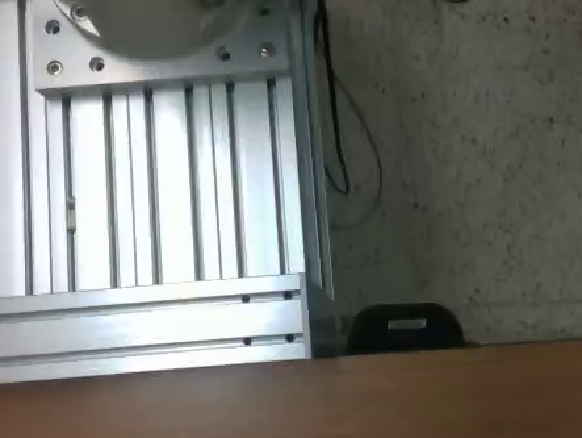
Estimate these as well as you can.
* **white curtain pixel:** Not in the image
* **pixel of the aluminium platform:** (145, 212)
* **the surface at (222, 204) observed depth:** 59 centimeters
